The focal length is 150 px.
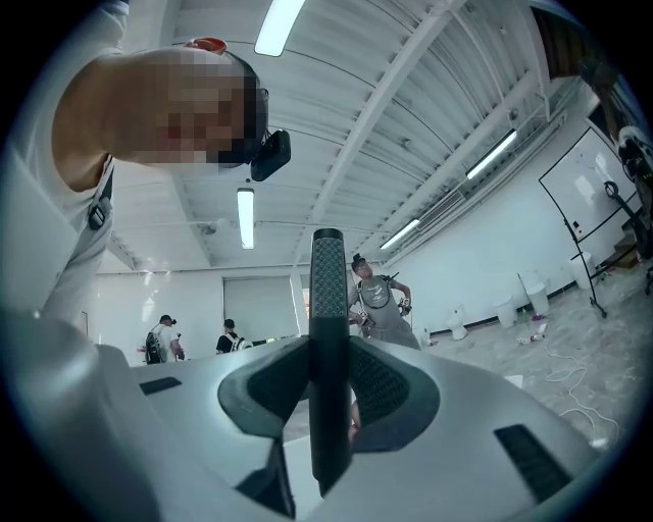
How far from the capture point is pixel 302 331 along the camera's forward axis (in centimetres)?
330.5

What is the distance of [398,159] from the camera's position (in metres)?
1.836

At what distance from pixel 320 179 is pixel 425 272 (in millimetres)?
3670

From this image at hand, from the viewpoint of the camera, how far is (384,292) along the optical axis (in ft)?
5.205

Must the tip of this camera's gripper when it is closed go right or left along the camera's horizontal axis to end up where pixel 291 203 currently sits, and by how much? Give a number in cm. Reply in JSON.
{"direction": "left", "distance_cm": 57.2}

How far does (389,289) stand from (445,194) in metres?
2.764

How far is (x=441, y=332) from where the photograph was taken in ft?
11.080

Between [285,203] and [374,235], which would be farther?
[374,235]

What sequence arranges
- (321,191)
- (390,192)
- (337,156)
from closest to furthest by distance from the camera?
(337,156) < (321,191) < (390,192)

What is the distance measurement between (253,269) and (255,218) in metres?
1.533

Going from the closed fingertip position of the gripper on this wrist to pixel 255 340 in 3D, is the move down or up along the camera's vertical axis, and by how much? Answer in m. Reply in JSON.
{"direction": "down", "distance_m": 1.601}

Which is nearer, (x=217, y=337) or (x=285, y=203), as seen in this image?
(x=285, y=203)

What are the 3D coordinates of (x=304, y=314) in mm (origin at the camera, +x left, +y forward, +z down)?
(585, 3491, 1204)

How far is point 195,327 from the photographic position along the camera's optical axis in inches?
92.85

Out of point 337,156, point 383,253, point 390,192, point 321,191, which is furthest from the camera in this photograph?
point 383,253

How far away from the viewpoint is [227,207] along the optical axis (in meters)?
1.903

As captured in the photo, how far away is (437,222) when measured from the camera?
3.184 m

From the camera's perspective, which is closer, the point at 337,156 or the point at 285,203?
the point at 337,156

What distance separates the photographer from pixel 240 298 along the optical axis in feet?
10.241

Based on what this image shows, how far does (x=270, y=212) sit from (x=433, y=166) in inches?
108.76

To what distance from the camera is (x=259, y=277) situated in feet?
11.445

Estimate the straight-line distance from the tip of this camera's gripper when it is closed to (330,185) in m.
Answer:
2.098

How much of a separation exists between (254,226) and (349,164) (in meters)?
1.584

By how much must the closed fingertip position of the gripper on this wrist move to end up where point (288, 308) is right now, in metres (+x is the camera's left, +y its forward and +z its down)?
(0.974, 3.414, 1.021)

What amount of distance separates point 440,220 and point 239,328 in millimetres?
5154

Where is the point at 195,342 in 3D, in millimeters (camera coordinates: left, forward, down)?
(2626, 2245, 1543)

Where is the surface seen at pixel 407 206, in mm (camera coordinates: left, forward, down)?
(-1539, 2739, -1125)
